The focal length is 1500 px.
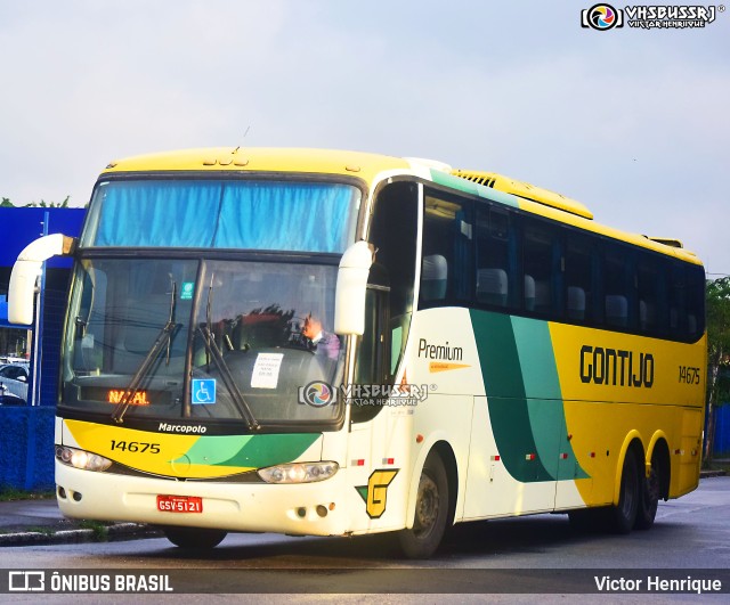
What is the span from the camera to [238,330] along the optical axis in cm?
1236

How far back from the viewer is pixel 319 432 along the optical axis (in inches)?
480

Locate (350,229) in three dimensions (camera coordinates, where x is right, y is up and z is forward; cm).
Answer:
(-12, 61, 1262)

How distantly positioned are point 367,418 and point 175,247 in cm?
218

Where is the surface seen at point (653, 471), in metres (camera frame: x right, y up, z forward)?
(4.05, -2.37, 21.09)

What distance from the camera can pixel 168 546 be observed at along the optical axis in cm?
1541

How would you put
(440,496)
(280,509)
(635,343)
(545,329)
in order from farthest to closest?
1. (635,343)
2. (545,329)
3. (440,496)
4. (280,509)

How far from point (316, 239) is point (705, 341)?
12488mm

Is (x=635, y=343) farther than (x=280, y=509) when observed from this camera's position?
Yes

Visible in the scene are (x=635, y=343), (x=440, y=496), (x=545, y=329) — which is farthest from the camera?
(x=635, y=343)

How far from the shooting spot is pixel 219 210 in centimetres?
1289

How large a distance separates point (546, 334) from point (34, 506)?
6.96 meters

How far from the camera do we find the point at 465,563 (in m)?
14.1

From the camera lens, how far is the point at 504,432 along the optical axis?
619 inches

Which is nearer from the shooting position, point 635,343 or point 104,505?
point 104,505

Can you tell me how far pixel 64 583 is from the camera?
36.4 feet

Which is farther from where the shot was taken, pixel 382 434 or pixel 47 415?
pixel 47 415

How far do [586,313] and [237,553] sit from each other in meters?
5.77

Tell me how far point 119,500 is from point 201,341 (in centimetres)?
149

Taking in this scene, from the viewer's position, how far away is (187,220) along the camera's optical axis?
12914mm

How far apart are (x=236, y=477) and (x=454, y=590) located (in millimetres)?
1989

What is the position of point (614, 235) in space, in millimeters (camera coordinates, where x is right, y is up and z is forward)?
(3248, 877, 19562)

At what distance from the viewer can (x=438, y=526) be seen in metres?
14.2
